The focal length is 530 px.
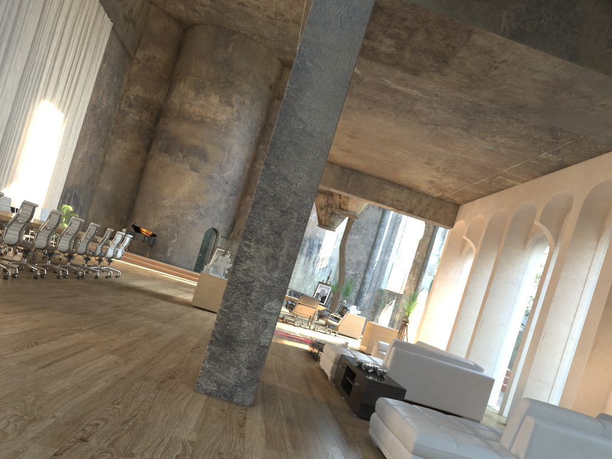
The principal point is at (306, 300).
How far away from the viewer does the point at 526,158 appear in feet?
25.9

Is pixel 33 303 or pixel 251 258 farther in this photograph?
pixel 33 303

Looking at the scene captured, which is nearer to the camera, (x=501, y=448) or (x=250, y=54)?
(x=501, y=448)

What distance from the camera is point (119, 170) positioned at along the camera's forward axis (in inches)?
976

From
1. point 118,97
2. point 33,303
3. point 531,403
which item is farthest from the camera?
point 118,97

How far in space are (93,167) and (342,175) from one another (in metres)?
15.8

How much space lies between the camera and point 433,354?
260 inches

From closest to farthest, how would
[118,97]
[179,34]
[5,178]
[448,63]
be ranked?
[448,63] < [5,178] < [118,97] < [179,34]

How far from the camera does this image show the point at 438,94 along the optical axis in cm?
667

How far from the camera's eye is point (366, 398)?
15.5 feet

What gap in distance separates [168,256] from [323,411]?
21206mm

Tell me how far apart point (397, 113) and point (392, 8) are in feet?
12.1

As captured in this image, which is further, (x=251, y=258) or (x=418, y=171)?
(x=418, y=171)

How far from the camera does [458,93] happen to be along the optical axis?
649 centimetres

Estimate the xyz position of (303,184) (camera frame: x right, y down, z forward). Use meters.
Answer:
(-0.02, -0.86, 3.93)

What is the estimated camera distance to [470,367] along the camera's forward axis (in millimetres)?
6653

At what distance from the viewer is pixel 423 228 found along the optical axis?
4268cm

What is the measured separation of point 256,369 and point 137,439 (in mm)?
1425

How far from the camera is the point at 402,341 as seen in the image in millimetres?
6600

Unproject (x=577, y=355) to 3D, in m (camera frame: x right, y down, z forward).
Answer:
(3.23, 0.65, 6.26)

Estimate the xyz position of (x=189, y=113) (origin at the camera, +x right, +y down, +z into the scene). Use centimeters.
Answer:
(-544, -869, 2444)

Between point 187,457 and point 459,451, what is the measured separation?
158 cm

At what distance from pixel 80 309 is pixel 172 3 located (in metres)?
22.2
